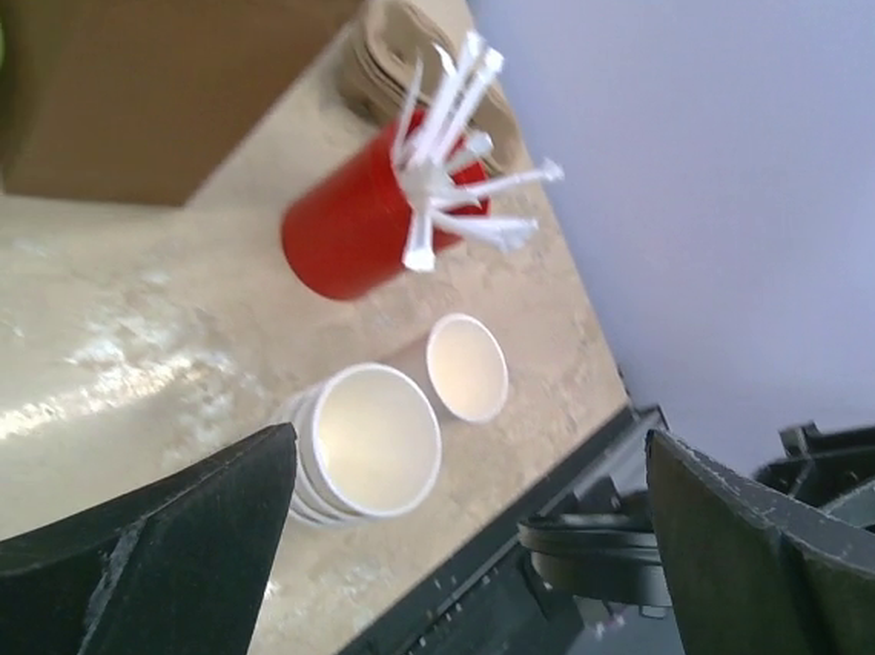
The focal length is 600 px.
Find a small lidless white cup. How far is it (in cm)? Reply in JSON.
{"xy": [464, 367], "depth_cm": 50.8}
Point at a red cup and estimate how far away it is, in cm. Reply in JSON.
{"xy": [350, 229], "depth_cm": 46.1}
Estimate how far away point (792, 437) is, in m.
0.272
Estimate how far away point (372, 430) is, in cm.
37.6
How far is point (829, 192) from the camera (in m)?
0.701
